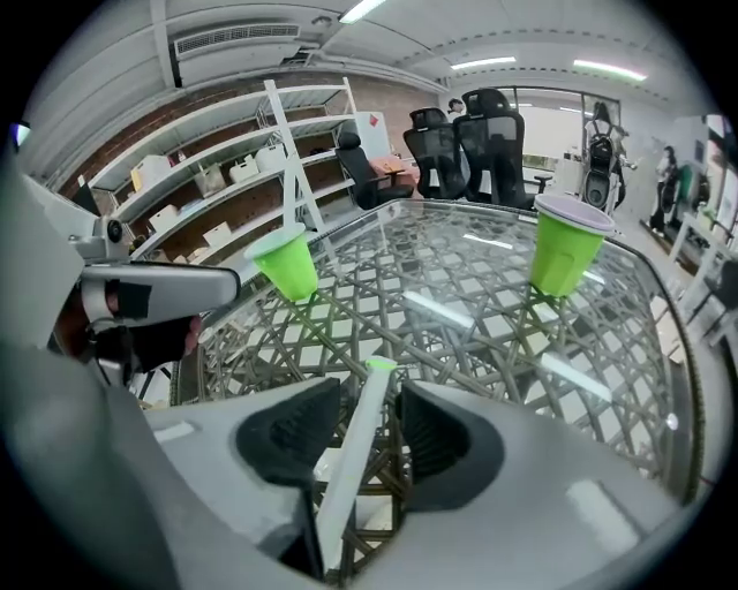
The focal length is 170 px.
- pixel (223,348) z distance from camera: 18.8 cm
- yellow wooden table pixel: not in the image
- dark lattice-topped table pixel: (484,334)
